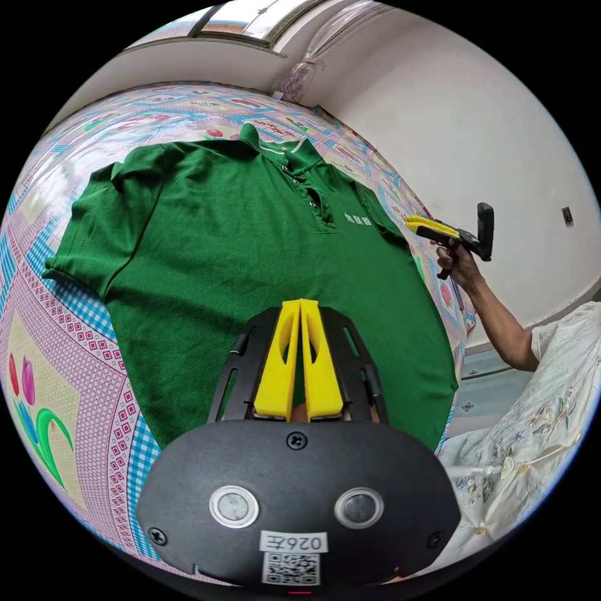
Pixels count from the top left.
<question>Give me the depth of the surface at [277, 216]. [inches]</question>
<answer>8.8 in.</answer>
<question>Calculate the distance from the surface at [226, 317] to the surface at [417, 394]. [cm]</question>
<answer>34.5 cm.</answer>
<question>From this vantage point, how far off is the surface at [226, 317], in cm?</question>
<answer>15.1 cm.</answer>
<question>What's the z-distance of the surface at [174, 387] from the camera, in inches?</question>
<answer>4.3 in.</answer>
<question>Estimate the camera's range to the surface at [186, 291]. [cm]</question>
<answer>13.8 cm.</answer>
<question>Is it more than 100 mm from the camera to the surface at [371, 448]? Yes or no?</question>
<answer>No.</answer>
